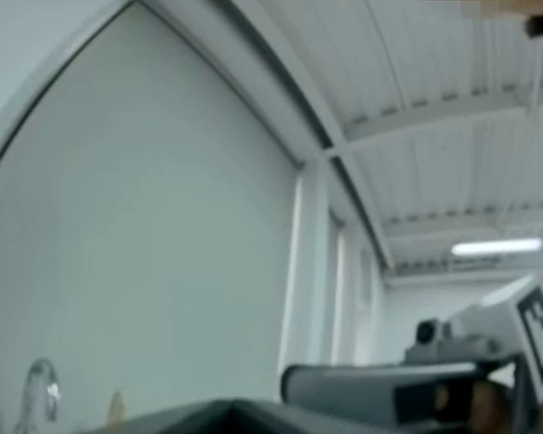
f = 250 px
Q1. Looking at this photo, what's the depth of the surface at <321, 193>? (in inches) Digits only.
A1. 74.4

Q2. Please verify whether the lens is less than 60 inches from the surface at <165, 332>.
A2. yep

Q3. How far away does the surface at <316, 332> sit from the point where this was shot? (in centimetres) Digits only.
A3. 140.0

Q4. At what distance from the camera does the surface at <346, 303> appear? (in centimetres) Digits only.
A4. 227.7

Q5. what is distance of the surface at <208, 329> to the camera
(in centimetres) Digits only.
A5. 88.5

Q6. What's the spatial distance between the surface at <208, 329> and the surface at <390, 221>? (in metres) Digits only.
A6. 2.995

